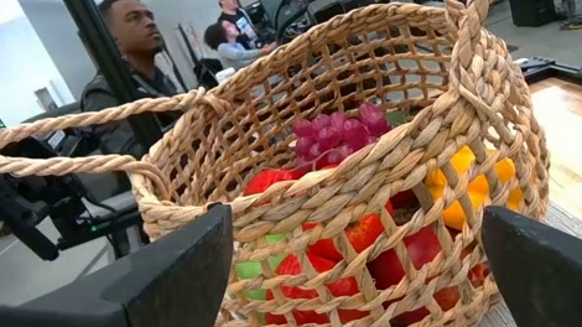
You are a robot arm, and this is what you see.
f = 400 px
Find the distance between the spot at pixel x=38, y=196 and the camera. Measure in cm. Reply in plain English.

Around 82.8 cm.

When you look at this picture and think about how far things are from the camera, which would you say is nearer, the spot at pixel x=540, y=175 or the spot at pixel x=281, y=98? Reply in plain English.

the spot at pixel x=540, y=175

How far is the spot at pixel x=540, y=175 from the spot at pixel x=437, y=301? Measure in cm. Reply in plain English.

8.3 cm or so.

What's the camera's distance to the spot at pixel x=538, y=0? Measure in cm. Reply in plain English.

Estimated at 431.5 cm.

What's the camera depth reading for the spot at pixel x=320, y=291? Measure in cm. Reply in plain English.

It's about 18.2 cm away.

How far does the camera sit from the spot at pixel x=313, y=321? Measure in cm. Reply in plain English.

Estimated at 20.2 cm.

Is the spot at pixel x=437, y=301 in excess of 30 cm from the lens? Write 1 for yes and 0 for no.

0

